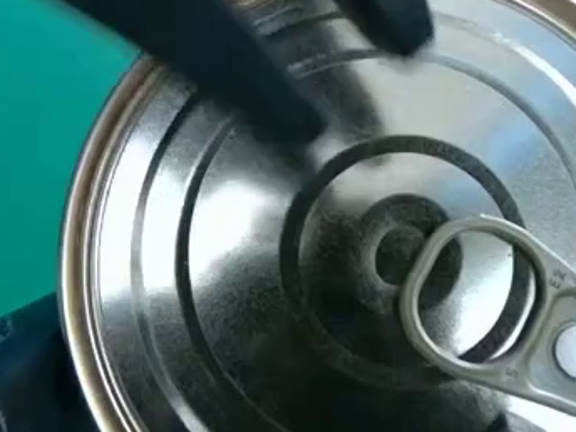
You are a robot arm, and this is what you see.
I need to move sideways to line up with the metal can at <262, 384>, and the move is two centimetres left.
